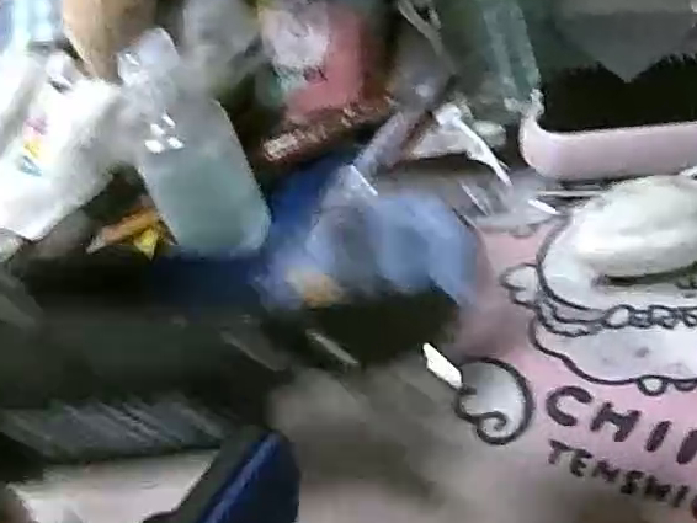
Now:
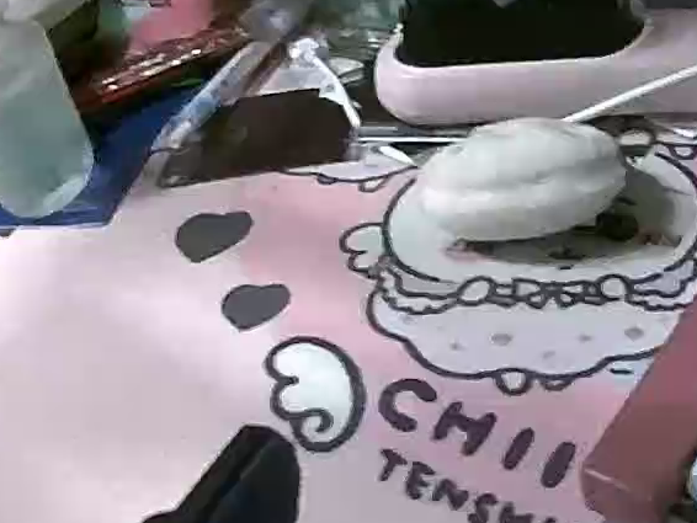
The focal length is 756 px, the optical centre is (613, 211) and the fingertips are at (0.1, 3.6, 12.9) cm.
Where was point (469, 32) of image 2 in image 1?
[600, 103]
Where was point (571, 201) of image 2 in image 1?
[692, 242]
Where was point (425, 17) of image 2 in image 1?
[561, 91]
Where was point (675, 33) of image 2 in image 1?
out of view
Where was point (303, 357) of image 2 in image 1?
[479, 373]
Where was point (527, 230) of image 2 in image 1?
[658, 267]
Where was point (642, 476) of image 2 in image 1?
out of view
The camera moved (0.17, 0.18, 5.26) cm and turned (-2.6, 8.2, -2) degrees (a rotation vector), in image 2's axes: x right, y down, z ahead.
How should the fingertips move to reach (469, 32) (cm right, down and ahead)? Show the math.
In image 1: (600, 103)
Lens distortion: too large to triangulate
Depth by eye: about 24.9 cm
Right of the camera: about -4.9 cm
Down from the camera: about -6.1 cm
Offset = (right, down, depth) - fingertips = (-4.9, -6.1, 24.9) - (0.1, 3.6, 12.9) = (-5.0, -9.7, 12.0) cm
Between the fingers? no
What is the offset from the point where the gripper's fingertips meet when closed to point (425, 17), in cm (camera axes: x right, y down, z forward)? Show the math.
In image 1: (561, 91)
Lens distortion: too large to triangulate
Depth by eye: about 25.3 cm
Right of the camera: about -6.6 cm
Down from the camera: about -6.8 cm
Offset = (right, down, depth) - fingertips = (-6.6, -6.8, 25.3) - (0.1, 3.6, 12.9) = (-6.7, -10.4, 12.4) cm
Between the fingers? no
